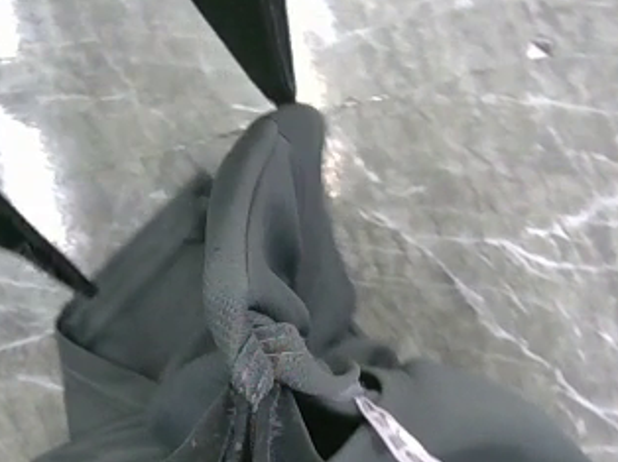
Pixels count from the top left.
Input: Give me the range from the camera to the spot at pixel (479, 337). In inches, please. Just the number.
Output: 16.2
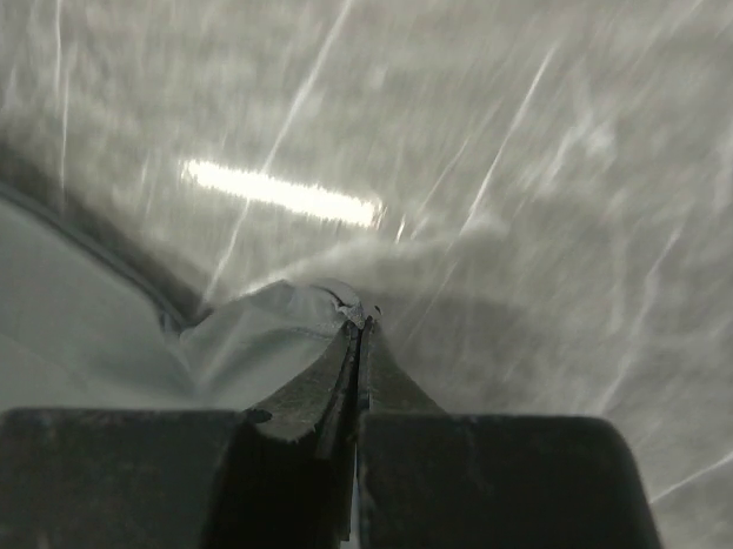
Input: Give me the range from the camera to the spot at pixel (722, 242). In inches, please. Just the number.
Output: 8.4
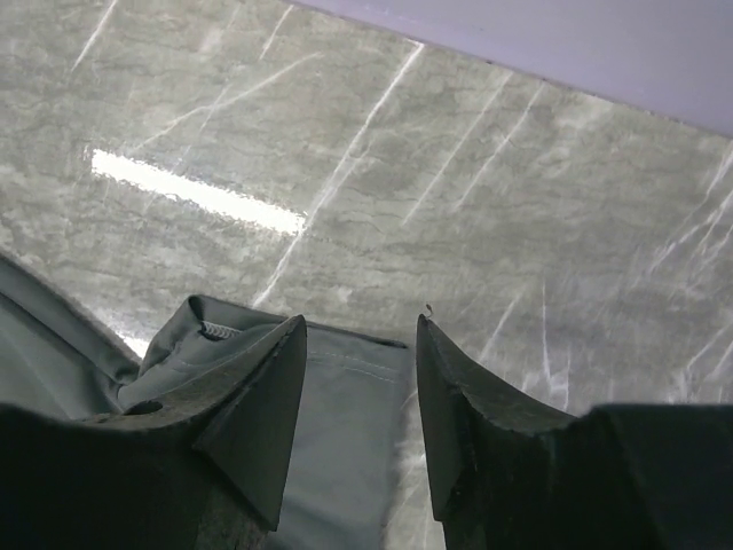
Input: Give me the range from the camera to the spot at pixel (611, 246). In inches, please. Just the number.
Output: 8.8
